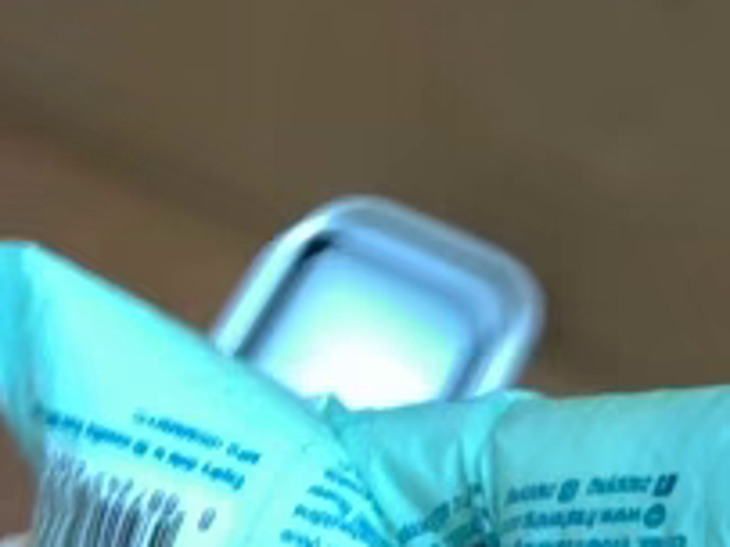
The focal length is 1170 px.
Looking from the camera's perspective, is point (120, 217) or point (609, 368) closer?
point (609, 368)

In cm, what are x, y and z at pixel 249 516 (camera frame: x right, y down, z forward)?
(-1.0, 2.3, 11.7)

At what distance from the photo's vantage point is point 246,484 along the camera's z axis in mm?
118

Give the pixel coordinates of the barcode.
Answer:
(116, 541)

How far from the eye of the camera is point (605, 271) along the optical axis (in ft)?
1.494

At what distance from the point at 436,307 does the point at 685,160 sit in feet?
0.340

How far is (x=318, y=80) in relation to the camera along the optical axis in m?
0.464

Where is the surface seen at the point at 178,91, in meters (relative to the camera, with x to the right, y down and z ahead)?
(-0.075, -0.076, 0.505)

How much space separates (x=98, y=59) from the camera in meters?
0.517

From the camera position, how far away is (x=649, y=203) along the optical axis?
0.423 m

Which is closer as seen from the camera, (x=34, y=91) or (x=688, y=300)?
(x=688, y=300)

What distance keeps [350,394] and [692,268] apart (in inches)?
5.66

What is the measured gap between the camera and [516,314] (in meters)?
0.386

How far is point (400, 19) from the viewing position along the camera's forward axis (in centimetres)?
42.4

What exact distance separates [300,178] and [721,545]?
0.428 meters

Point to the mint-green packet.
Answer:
(368, 523)

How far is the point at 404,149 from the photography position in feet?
1.522

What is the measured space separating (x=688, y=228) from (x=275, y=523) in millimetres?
333
